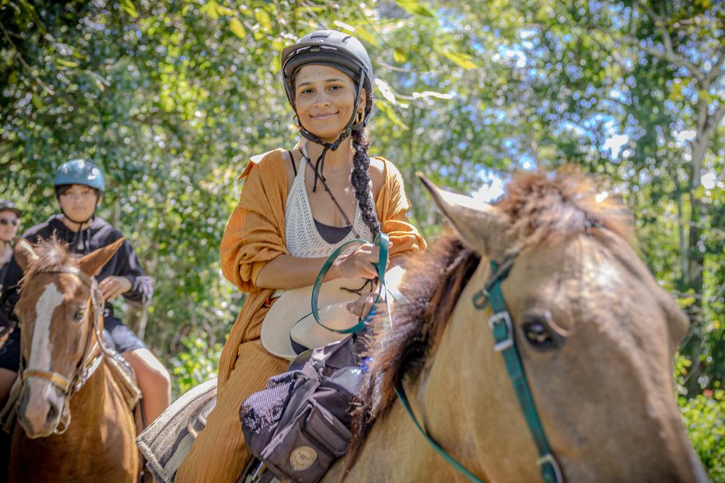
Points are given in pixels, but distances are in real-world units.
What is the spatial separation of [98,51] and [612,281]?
26.7 feet

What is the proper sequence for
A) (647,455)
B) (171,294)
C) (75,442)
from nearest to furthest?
(647,455) < (75,442) < (171,294)

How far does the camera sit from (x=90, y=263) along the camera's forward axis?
165 inches

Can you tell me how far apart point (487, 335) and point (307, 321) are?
120 cm

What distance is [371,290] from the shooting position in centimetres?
265

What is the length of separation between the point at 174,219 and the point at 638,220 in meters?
7.85

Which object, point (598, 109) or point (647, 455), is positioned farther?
point (598, 109)

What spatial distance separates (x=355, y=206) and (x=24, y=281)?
2.46m

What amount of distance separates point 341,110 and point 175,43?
6.52 metres

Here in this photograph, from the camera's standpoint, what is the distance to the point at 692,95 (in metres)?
11.2

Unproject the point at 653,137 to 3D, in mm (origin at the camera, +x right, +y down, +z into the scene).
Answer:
(5017, -1784, 10760)

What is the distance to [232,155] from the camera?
889 centimetres

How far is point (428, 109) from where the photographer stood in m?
11.7

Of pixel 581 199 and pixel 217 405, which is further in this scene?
pixel 217 405

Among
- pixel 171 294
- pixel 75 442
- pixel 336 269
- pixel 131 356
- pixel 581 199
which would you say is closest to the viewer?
pixel 581 199

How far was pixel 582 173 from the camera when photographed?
72.5 inches

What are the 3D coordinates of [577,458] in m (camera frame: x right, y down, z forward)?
(0.45, 0.45, 1.31)

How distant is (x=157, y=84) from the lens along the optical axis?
9.21 meters

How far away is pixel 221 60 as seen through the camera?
8.79m

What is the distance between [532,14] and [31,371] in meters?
12.0

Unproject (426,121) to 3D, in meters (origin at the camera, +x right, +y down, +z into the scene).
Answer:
(1.28, -2.42, 12.68)

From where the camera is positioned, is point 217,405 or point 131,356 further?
point 131,356

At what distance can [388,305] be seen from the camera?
2190 millimetres
